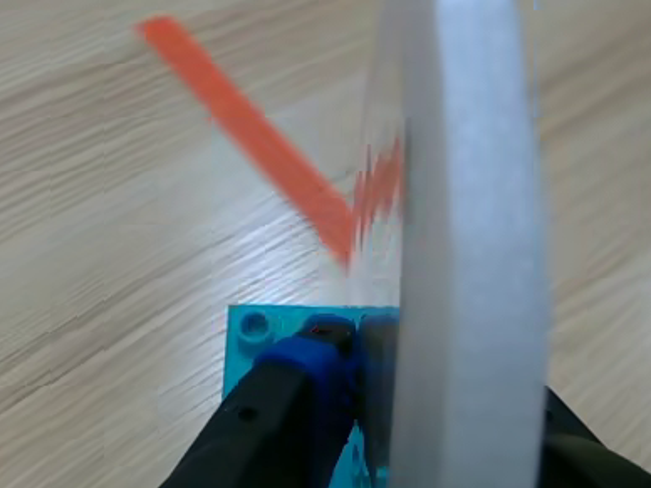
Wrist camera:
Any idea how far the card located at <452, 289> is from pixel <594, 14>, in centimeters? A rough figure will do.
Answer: It's about 37 cm.
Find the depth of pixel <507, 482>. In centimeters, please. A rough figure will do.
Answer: I'd estimate 7 cm.
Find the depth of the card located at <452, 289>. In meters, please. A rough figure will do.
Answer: I'd estimate 0.07 m.
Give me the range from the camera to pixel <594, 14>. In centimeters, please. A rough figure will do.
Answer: Roughly 39 cm from the viewpoint.
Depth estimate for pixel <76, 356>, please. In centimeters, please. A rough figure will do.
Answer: The depth is 24 cm.
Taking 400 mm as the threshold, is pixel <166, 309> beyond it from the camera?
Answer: nope
